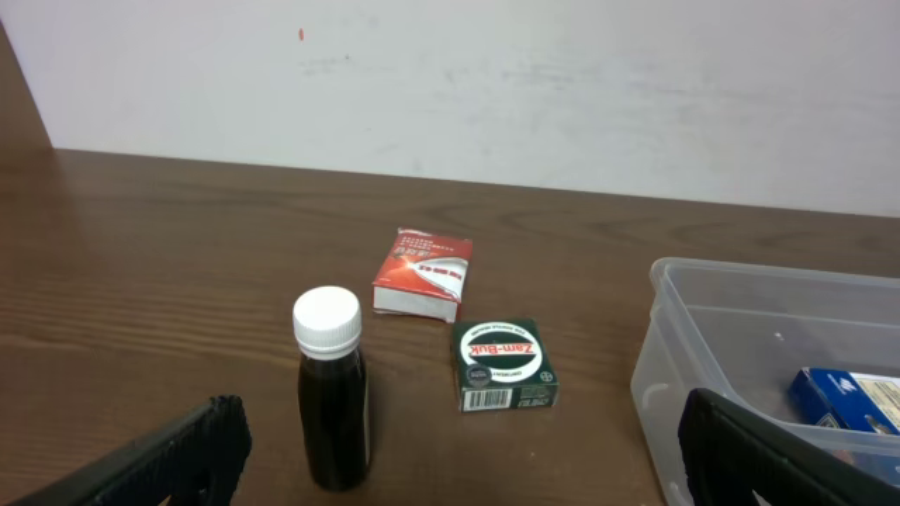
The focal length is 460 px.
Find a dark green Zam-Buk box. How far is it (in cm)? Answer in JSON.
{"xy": [508, 380], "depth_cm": 29.0}
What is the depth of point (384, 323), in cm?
36.4
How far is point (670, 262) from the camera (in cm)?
28.3
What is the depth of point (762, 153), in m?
0.576
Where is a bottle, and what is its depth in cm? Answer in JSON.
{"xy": [332, 384], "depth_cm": 20.8}
